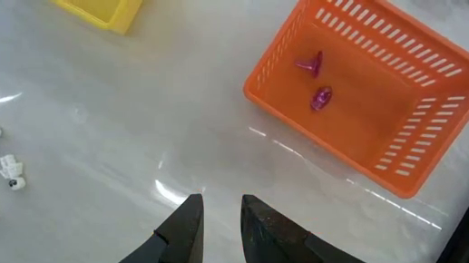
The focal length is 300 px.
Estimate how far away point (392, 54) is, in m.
0.250
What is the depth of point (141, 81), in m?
0.283
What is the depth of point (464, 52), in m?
0.211
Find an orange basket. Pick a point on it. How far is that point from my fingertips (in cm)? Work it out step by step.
Where the fingertips would meet: pixel (228, 212), depth ≈ 10.9 cm
Orange basket: pixel (406, 172), depth ≈ 23.3 cm
Forward = object depth − fingertip depth = 23.3 − 10.9 = 12.4 cm
Right of the fingertips ≈ 15.5 cm
Down from the fingertips ≈ -1.0 cm
Distance = √(forward² + right² + down²) = √(12.4² + 15.5² + (-1.0)²) = 19.9 cm
